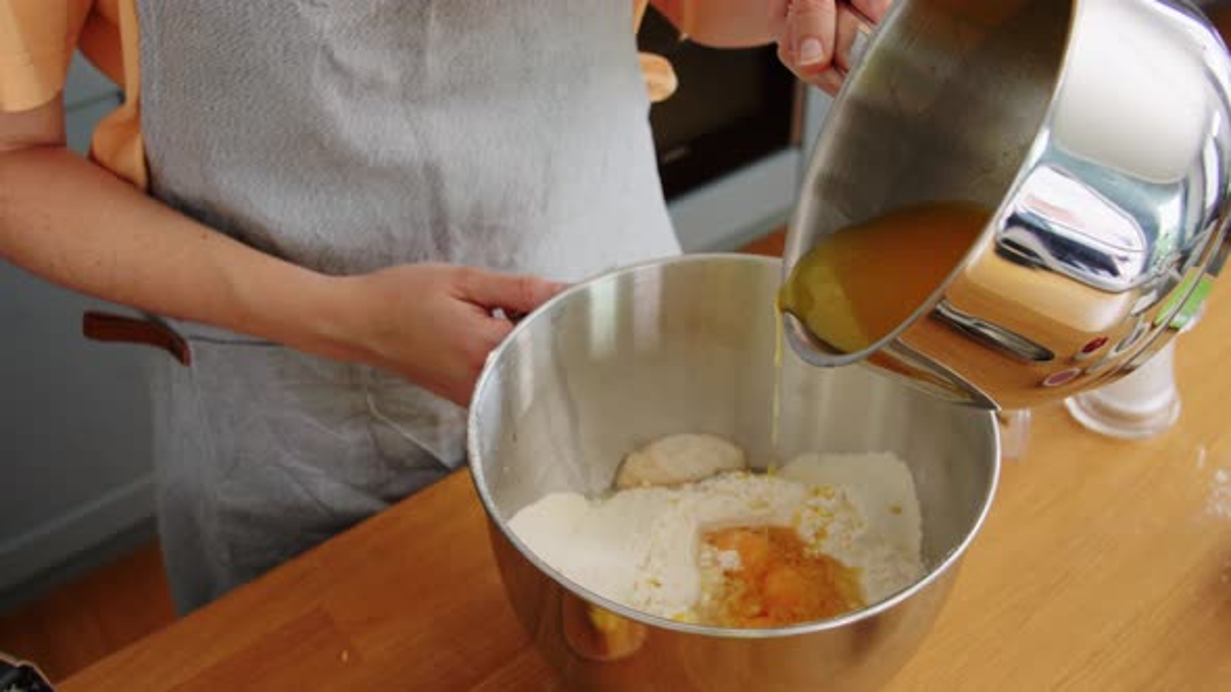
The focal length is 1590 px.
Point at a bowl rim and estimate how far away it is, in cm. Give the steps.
Location: (658, 620)
Endpoints: (474, 390), (937, 578)
Span in the image = sqrt((937 - 474)**2 + (578 - 390)**2) = 500 px
Physical span ~ 21.5 cm
Distance from the camera = focal length * physical span / span in the image = 1590 * 21.5 / 500 = 68.4 cm
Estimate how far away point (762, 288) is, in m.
0.870
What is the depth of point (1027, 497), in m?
0.891
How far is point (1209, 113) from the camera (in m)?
0.626
